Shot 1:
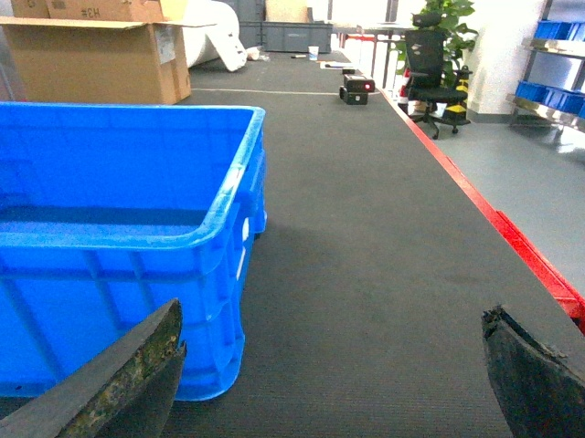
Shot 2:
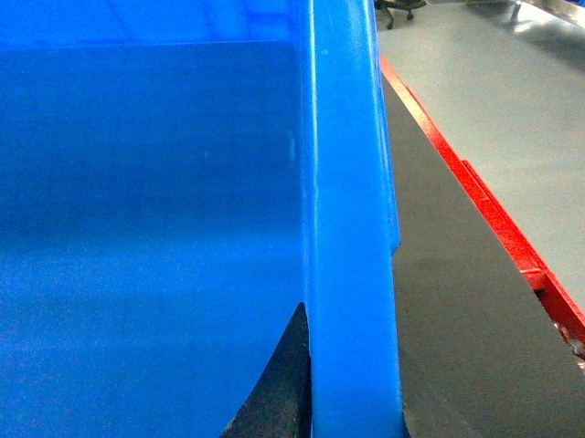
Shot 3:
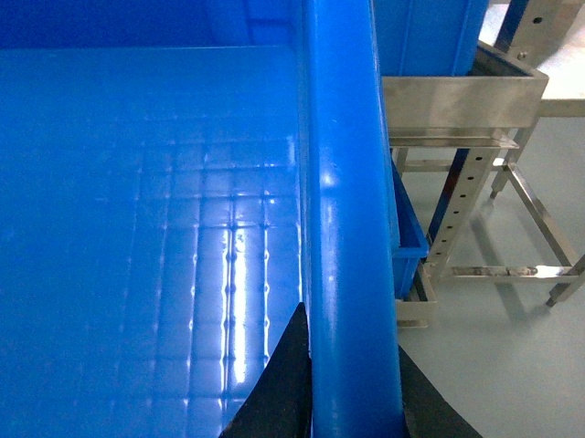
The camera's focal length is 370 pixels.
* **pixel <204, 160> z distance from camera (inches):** 10.0
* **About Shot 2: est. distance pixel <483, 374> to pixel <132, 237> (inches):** 13.3
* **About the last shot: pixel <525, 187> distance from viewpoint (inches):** 51.7
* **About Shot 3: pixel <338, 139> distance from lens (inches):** 3.1
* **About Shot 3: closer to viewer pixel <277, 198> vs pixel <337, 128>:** pixel <337, 128>
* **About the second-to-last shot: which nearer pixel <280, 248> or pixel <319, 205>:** pixel <319, 205>
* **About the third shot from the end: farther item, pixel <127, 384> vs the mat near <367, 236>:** mat near <367, 236>
